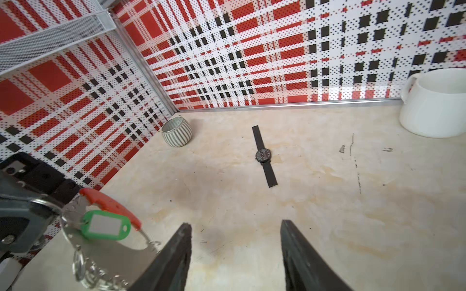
Euclidean the ribbed grey cup at (177, 132)–the black watch strap at (267, 167): 0.332 m.
the ribbed grey cup at (177, 132) est. width: 0.097 m.
the ribbed grey cup at (177, 132) camera distance: 0.559 m.
